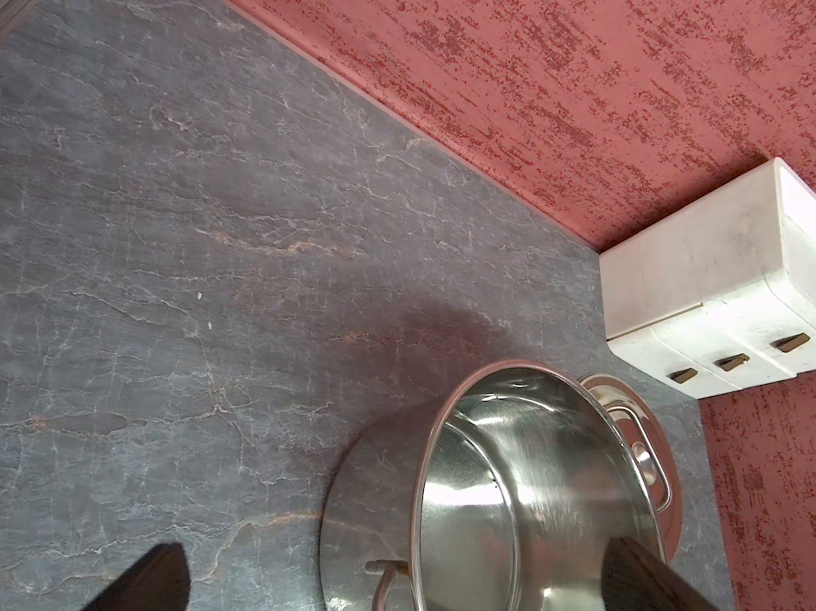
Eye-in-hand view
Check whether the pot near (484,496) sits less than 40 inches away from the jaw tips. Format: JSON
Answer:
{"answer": true}
